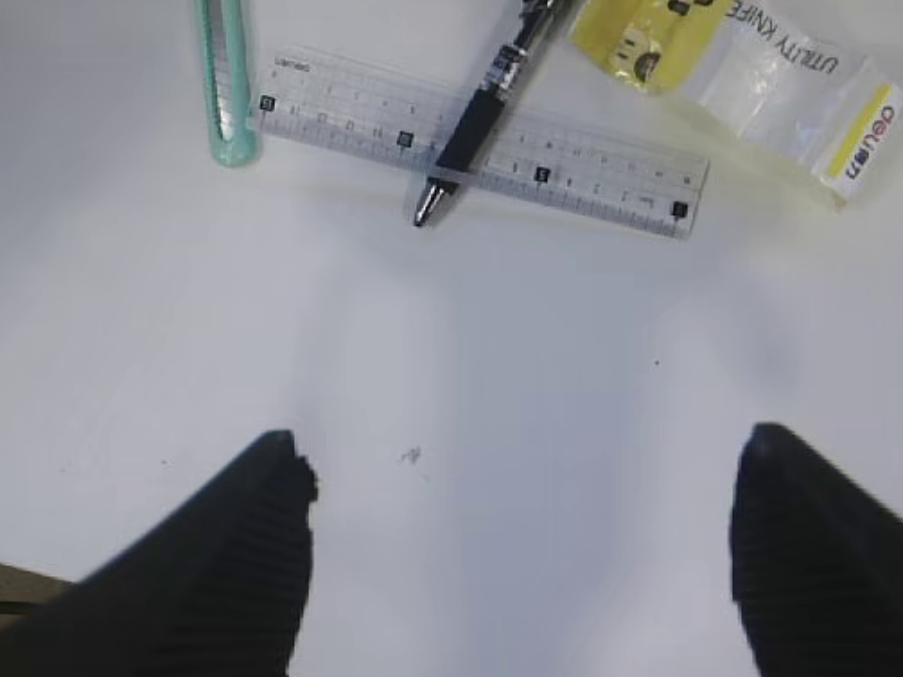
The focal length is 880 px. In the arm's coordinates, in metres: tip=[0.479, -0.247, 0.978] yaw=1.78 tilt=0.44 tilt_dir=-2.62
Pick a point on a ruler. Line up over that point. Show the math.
Ruler: at (485, 167)
Spot straight below the gripper: (582, 336)
Error right in the image ≈ -0.034 m
Error up in the image ≈ 0.060 m
Image right, in the arm's axes = (cos(yaw), sin(yaw)) = (cos(1.78), sin(1.78)) = (-0.208, 0.978)
Image up, in the arm's axes = (-sin(yaw), cos(yaw)) = (-0.978, -0.208)
Move = error right * image right + error up * image up = -0.034 * (-0.208, 0.978) + 0.060 * (-0.978, -0.208) = (-0.052, -0.046) m
Target = tip + move = (0.479, -0.247) + (-0.052, -0.046) = (0.427, -0.293) m
Distance to move = sqrt((-0.052)^2 + (-0.046)^2) = 0.069 m
Lined up to begin with (within 0.02 m)? 0.069 >= 0.02, so no
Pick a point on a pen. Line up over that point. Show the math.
Pen: at (516, 51)
Spot straight below the gripper: (582, 336)
Error right in the image ≈ -0.023 m
Error up in the image ≈ 0.101 m
Image right, in the arm's axes = (cos(yaw), sin(yaw)) = (cos(1.78), sin(1.78)) = (-0.208, 0.978)
Image up, in the arm's axes = (-sin(yaw), cos(yaw)) = (-0.978, -0.208)
Move = error right * image right + error up * image up = -0.023 * (-0.208, 0.978) + 0.101 * (-0.978, -0.208) = (-0.094, -0.044) m
Target = tip + move = (0.479, -0.247) + (-0.094, -0.044) = (0.385, -0.291) m
Distance to move = sqrt((-0.094)^2 + (-0.044)^2) = 0.104 m
Lined up to begin with (within 0.02 m)? 0.104 >= 0.02, so no
